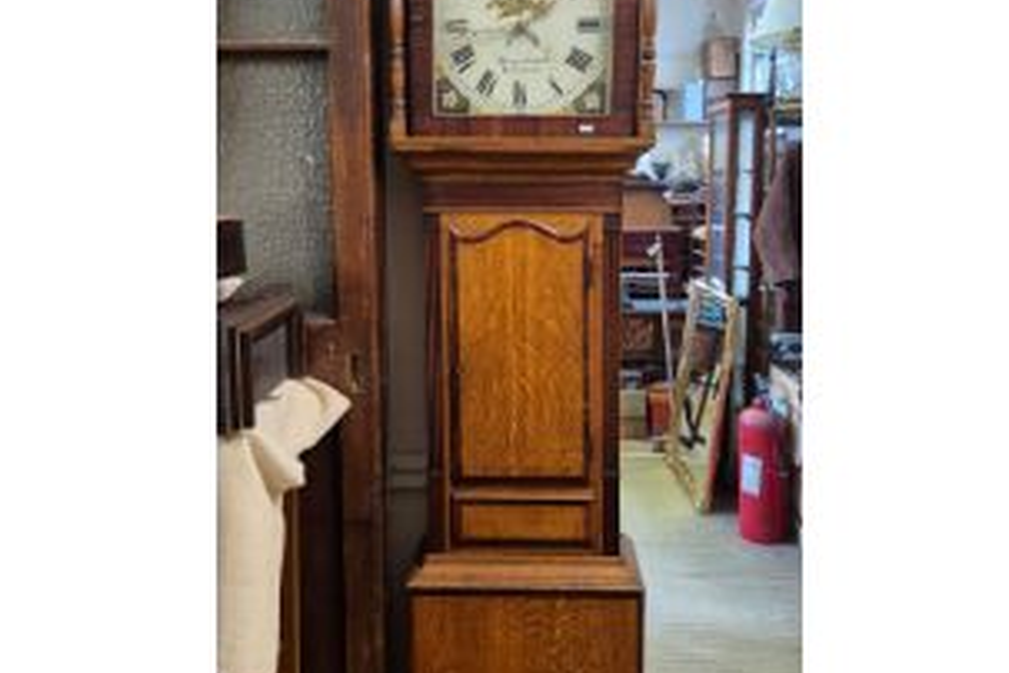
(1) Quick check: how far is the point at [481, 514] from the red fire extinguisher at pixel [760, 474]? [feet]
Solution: about 7.6 feet
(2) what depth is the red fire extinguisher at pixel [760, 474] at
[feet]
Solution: about 16.1 feet
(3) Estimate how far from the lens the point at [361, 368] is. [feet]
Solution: about 8.9 feet
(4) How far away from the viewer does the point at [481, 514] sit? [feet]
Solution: about 9.2 feet
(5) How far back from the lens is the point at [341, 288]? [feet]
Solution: about 8.8 feet
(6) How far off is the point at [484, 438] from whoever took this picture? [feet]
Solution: about 9.1 feet
